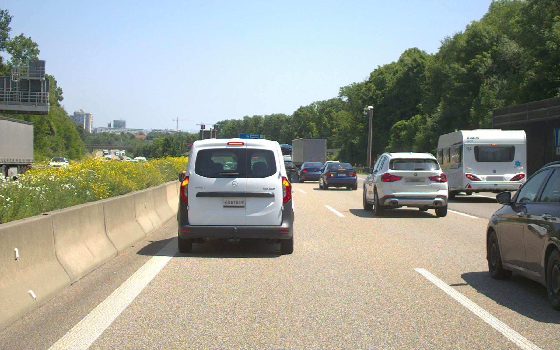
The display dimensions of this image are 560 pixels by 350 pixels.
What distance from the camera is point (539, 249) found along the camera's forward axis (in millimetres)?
10887

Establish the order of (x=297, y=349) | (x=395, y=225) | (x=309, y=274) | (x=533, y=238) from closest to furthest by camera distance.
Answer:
(x=297, y=349), (x=533, y=238), (x=309, y=274), (x=395, y=225)

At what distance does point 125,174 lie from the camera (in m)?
19.0

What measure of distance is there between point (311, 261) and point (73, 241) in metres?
3.92

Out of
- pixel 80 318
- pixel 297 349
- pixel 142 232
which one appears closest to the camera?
pixel 297 349

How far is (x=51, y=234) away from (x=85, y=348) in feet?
10.6

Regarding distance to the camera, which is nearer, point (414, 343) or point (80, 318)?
point (414, 343)

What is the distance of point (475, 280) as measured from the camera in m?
12.6

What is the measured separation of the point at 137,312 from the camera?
969 cm

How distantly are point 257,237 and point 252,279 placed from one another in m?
1.98

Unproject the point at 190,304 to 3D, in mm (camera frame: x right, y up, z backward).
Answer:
(-891, -1351, -10202)

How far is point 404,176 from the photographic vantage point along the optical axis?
82.1 ft

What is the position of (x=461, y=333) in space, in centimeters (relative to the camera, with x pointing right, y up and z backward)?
(161, -141, -875)

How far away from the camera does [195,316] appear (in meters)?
9.57

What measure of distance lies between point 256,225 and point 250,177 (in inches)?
27.8

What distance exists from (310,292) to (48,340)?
3.71 metres

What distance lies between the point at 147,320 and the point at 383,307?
2.44m

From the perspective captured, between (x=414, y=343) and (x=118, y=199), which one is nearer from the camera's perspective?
(x=414, y=343)

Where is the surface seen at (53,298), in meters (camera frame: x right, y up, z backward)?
(-2.28, -1.29, -10.16)

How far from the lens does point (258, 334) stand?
8.54 metres

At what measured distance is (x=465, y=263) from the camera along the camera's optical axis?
1462 cm

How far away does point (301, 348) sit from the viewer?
7.93 metres
